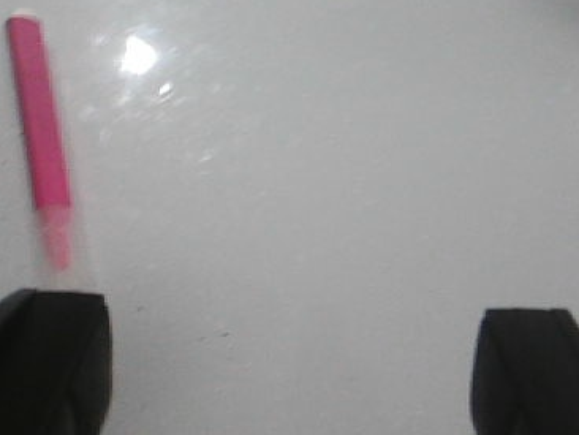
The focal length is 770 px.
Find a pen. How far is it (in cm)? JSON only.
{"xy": [43, 143], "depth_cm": 32.4}
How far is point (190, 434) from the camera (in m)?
0.296
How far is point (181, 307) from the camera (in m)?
0.313
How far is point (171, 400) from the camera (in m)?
0.300
